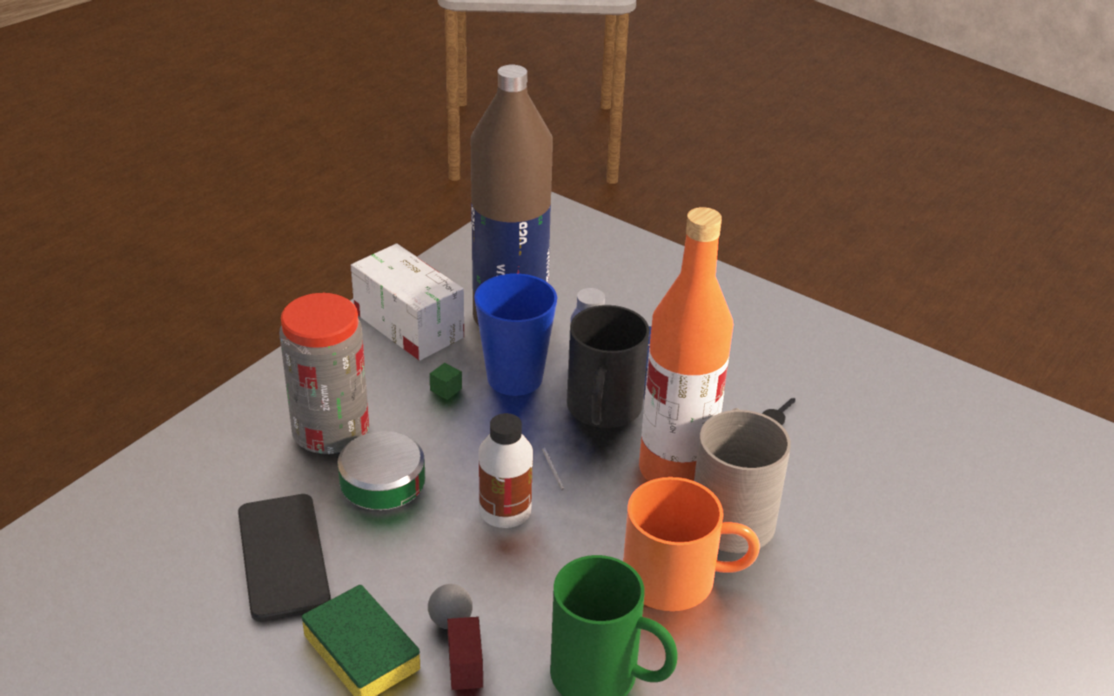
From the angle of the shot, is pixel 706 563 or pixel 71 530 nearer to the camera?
pixel 706 563

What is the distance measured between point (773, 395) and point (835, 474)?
0.13 metres

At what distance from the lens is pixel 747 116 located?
3476mm

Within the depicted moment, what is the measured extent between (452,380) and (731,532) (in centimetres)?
38.0

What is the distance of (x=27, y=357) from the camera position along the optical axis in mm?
2596

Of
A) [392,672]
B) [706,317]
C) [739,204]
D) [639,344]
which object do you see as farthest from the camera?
[739,204]

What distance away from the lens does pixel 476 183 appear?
1420 millimetres

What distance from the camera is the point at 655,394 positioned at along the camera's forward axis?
127.0 cm

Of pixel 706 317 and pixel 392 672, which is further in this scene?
pixel 706 317

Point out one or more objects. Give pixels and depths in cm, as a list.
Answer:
- mug (680,521): 124.7 cm
- box (408,301): 145.1 cm

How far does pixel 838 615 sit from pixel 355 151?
2314 mm

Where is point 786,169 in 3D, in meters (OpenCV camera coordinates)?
(0.566, -0.441, 3.263)

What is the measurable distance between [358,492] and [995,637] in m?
0.61

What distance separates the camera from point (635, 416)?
1411 mm

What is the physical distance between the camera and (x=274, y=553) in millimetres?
1234

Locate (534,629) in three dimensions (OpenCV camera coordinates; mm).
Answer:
(-20, 252, 1182)

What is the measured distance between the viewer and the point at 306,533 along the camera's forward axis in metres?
1.26

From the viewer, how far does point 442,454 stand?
136.0 centimetres
